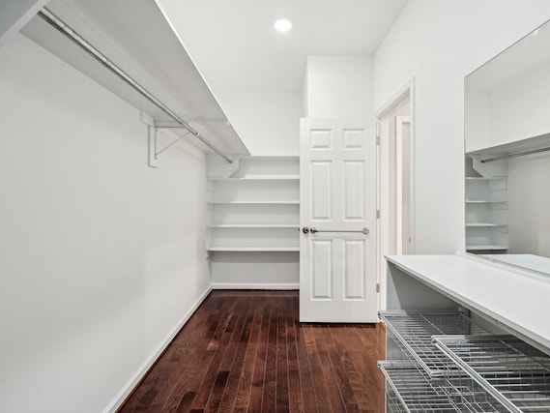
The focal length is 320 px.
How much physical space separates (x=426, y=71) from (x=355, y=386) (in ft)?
7.04

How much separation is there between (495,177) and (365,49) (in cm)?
231

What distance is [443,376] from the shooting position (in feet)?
3.50

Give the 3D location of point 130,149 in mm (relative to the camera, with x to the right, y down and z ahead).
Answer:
(-917, -364, 2069)

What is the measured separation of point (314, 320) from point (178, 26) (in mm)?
3048

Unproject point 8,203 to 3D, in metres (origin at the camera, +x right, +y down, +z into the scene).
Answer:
(-0.93, -0.01, 1.15)

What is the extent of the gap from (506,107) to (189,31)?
2.67 meters

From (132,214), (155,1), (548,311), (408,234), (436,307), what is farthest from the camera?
(408,234)

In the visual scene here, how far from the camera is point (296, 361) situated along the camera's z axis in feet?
7.96

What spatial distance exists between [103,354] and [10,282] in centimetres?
79

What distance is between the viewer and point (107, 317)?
179 centimetres

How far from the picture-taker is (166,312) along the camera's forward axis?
272cm

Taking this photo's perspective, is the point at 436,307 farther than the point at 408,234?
No

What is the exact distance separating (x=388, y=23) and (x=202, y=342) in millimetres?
3202

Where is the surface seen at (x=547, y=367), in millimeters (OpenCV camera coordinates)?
(930, 547, 1064)

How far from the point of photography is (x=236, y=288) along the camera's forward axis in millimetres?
4459

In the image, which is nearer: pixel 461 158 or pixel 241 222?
pixel 461 158

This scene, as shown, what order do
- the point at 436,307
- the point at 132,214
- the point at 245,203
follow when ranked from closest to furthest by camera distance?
the point at 436,307
the point at 132,214
the point at 245,203

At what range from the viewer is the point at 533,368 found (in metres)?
1.06

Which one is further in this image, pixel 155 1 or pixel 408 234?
pixel 408 234

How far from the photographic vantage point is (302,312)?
3233mm

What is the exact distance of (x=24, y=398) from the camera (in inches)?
47.7

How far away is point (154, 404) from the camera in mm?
1916
